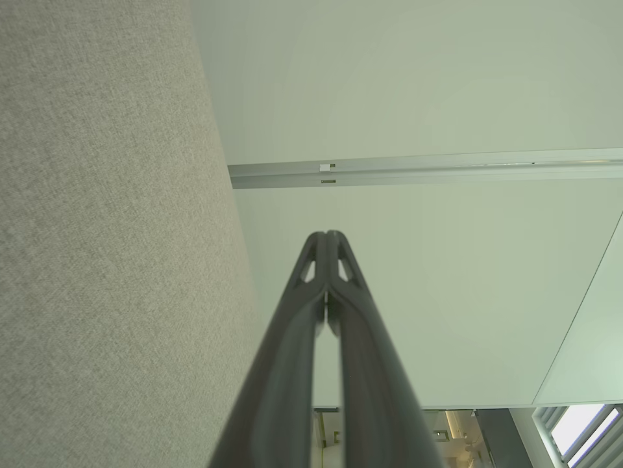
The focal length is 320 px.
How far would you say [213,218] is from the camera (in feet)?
1.130

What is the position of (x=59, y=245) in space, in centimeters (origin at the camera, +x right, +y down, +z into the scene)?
(-12.9, 0.6, 16.0)

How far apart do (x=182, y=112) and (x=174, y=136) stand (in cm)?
2.8

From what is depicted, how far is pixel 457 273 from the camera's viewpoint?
34.45 inches

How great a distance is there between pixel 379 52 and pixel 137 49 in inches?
19.83

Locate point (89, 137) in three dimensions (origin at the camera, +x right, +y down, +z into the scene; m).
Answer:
(-0.127, -0.055, 0.178)

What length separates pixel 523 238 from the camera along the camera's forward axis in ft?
2.618

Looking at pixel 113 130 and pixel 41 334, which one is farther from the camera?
pixel 113 130

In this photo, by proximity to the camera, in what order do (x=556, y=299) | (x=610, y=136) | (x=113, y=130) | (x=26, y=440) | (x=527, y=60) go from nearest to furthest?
(x=26, y=440) < (x=113, y=130) < (x=527, y=60) < (x=610, y=136) < (x=556, y=299)

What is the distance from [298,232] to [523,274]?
0.633 metres

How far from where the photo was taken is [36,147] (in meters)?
0.146

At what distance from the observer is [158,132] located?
0.799 feet

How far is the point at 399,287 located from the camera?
3.009ft

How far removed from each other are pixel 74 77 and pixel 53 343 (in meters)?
0.141

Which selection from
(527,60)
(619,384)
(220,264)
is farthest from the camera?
(619,384)

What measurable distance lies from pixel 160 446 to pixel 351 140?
61.8 cm

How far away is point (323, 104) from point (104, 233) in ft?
1.832

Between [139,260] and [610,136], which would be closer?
[139,260]

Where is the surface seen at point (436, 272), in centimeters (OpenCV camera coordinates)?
(34.8, 10.6, 87.8)

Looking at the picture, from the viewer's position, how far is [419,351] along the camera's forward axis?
1.066 meters

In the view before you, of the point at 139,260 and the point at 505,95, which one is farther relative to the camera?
the point at 505,95

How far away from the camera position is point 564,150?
2.140 feet

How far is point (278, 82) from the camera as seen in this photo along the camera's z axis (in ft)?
2.081
